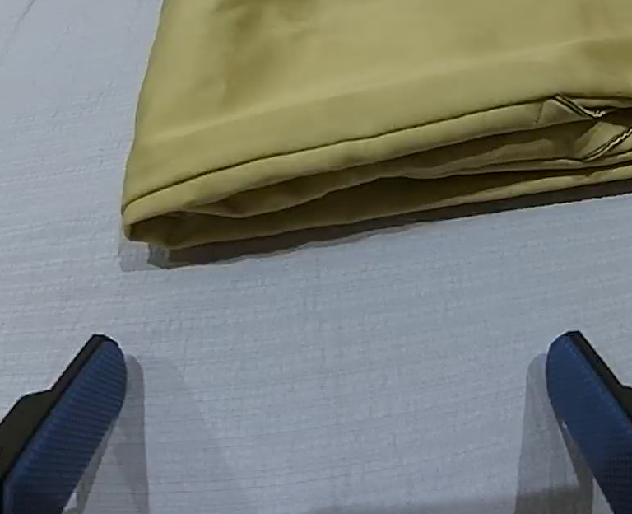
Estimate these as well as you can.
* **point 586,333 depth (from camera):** 11.9 cm
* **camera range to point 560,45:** 13.1 cm
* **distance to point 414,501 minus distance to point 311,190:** -2.2 cm
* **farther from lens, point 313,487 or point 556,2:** point 556,2
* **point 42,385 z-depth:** 11.5 cm
